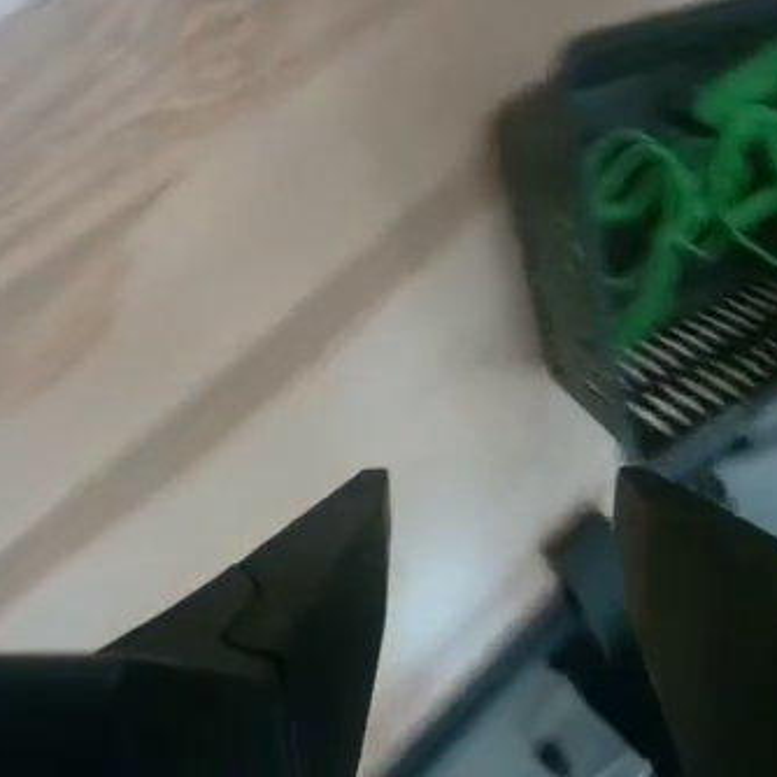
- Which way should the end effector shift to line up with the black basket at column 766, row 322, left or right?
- I'd say right.
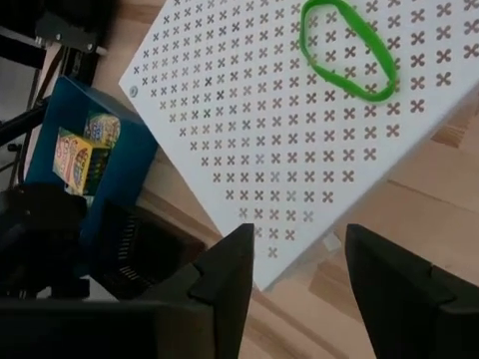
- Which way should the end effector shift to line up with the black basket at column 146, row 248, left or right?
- I'd say left.
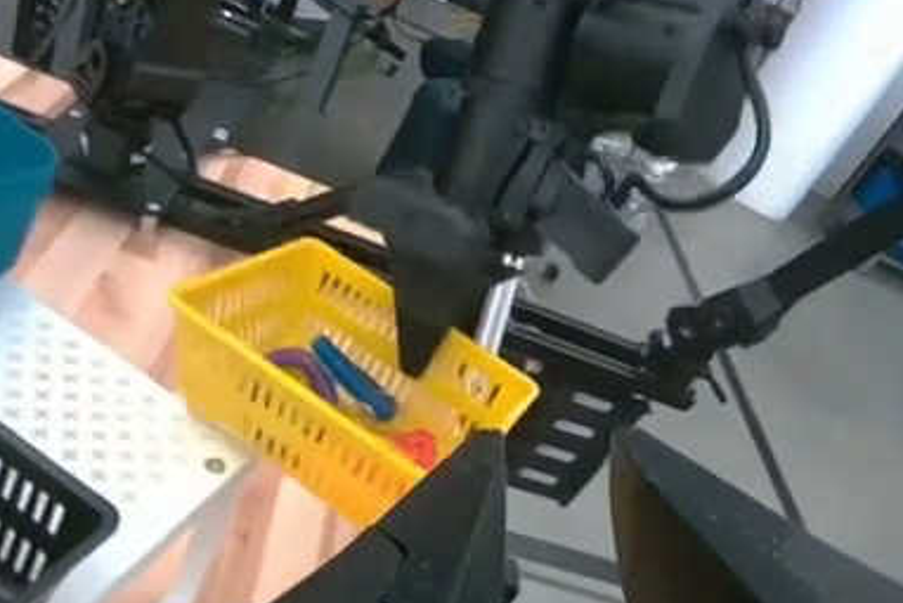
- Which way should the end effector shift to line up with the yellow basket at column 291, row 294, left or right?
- I'd say left.
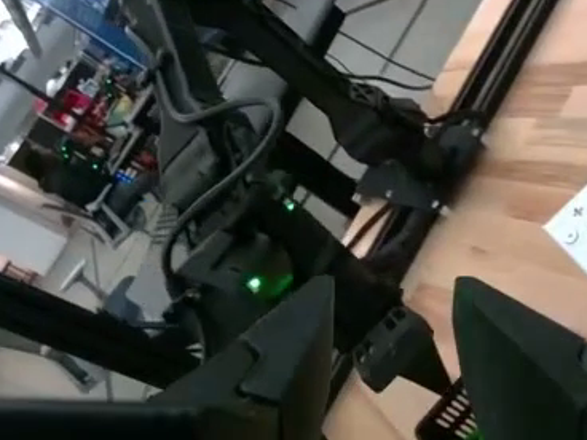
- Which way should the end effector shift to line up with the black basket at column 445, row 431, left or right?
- I'd say right.
